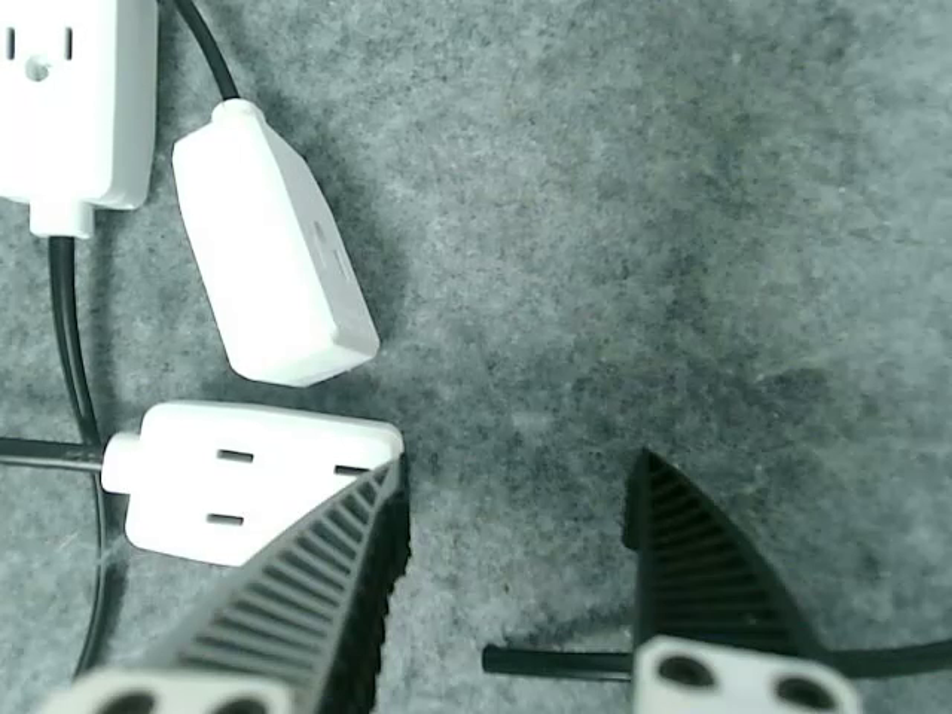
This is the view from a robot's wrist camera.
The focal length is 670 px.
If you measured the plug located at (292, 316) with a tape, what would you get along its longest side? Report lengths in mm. 55 mm.
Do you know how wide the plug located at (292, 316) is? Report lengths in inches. 1.2 in.
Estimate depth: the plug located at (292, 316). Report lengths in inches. 4.7 in.
